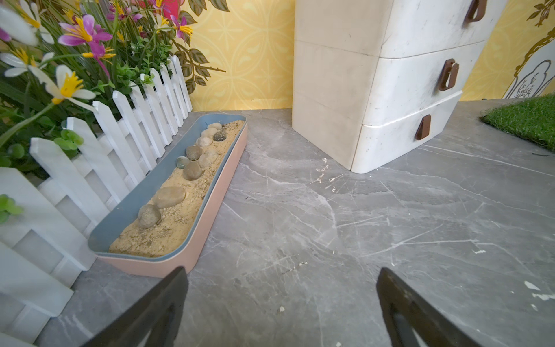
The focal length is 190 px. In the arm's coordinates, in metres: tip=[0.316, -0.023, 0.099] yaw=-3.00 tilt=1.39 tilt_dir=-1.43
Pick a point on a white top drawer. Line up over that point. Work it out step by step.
White top drawer: at (426, 27)
Where the gripper would land: (278, 341)
Gap right in the picture ≈ 0.160 m
Gap up in the picture ≈ 0.209 m
Picture right, in the arm's axes = (cos(yaw), sin(yaw)) = (cos(-3.00), sin(-3.00)) = (-0.990, -0.141)
Picture up, in the arm's axes = (-sin(yaw), cos(yaw)) = (0.141, -0.990)
Move = gap right × picture right + gap up × picture up = 0.160 × (-0.990, -0.141) + 0.209 × (0.141, -0.990) = (-0.129, -0.229) m
Target = tip + move = (0.316, -0.023) + (-0.129, -0.229) = (0.187, -0.252) m
Distance to move = √((-0.129)² + (-0.229)²) = 0.263 m
Lined up to begin with (within 0.02 m)? 0.263 ≥ 0.02, so no
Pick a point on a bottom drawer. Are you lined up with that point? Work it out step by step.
Bottom drawer: at (386, 141)
Where the gripper would land: (278, 341)
Gap right in the picture ≈ 0.158 m
Gap up in the picture ≈ 0.205 m
Picture right, in the arm's axes = (cos(yaw), sin(yaw)) = (cos(-3.00), sin(-3.00)) = (-0.990, -0.141)
Picture up, in the arm's axes = (-sin(yaw), cos(yaw)) = (0.141, -0.990)
Move = gap right × picture right + gap up × picture up = 0.158 × (-0.990, -0.141) + 0.205 × (0.141, -0.990) = (-0.128, -0.225) m
Target = tip + move = (0.316, -0.023) + (-0.128, -0.225) = (0.188, -0.248) m
Distance to move = √((-0.128)² + (-0.225)²) = 0.259 m
Lined up (within 0.02 m)? 0.259 ≥ 0.02, so no
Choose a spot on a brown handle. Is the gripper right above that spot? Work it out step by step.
Brown handle: at (449, 71)
Where the gripper would land: (278, 341)
Gap right in the picture ≈ 0.240 m
Gap up in the picture ≈ 0.248 m
Picture right, in the arm's axes = (cos(yaw), sin(yaw)) = (cos(-3.00), sin(-3.00)) = (-0.990, -0.141)
Picture up, in the arm's axes = (-sin(yaw), cos(yaw)) = (0.141, -0.990)
Move = gap right × picture right + gap up × picture up = 0.240 × (-0.990, -0.141) + 0.248 × (0.141, -0.990) = (-0.203, -0.279) m
Target = tip + move = (0.316, -0.023) + (-0.203, -0.279) = (0.113, -0.302) m
Distance to move = √((-0.203)² + (-0.279)²) = 0.345 m
Lined up (within 0.02 m)? 0.345 ≥ 0.02, so no
